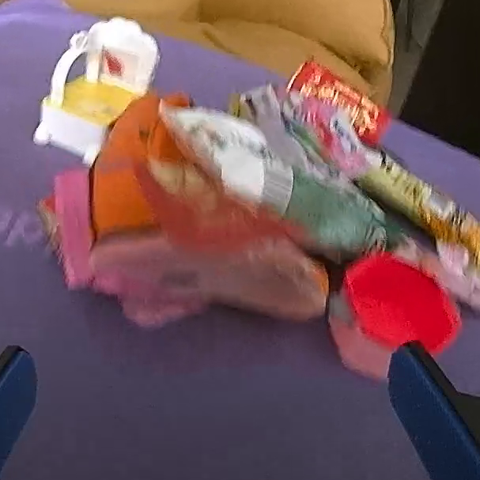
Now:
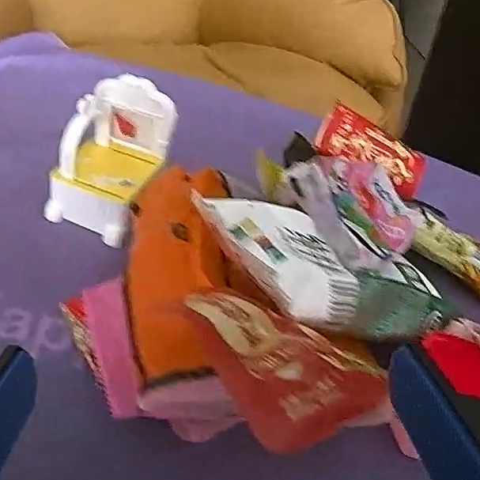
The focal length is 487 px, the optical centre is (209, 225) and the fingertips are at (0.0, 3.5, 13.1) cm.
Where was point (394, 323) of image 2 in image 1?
[334, 229]
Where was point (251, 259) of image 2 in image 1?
[195, 144]
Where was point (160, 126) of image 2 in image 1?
[144, 63]
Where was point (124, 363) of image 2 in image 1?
[82, 233]
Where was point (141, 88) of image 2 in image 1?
[130, 30]
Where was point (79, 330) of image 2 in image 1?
[51, 223]
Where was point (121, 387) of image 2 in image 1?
[78, 257]
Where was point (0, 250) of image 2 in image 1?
out of view
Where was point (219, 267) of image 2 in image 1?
[172, 158]
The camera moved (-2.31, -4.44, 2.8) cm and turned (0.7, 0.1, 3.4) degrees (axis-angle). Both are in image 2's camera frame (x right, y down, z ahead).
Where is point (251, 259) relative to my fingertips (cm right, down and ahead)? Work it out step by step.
Same point in image 1: (195, 144)
Lens distortion: small
With the camera's turn undone = (195, 144) rotated by (-0.7, -0.1, -3.4) degrees = (190, 151)
Parallax in y = 151 - 259 = -108 px
Pixels from centre = 151 - 225 = -74 px
Depth = (focal length * move down - pixels from centre * move ahead) / parallax = (487 * (-4.44) - (-74) * 2.8) / (-108) = (-2162.28 - (-207.2)) / (-108) = -1955.08 / (-108) = 18.1 cm
Right of the camera = (x - centre x) * depth / focal length = (251 - 209) * 18.1 / 487 = 1.6 cm
Down from the camera = (y - centre y) * depth / focal length = (259 - 225) * 18.1 / 487 = 1.3 cm
From the fingertips = (right, down, depth) - fingertips = (1.6, 1.3, 18.1) - (0.0, 3.5, 13.1) = (1.6, -2.2, 5.0) cm
If I closed now, would that point be between the fingertips? no
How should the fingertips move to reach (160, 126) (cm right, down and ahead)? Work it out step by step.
Same point in image 1: (144, 63)
Lens distortion: too large to triangulate
Depth by eye: about 30.5 cm
Right of the camera = (x - centre x) * depth / focal length = (160 - 209) * 30.5 / 487 = -3.1 cm
Down from the camera = (y - centre y) * depth / focal length = (126 - 225) * 30.5 / 487 = -6.2 cm
From the fingertips = (right, down, depth) - fingertips = (-3.1, -6.2, 30.5) - (0.0, 3.5, 13.1) = (-3.1, -9.7, 17.4) cm
If I closed now, would that point be between the fingertips? no
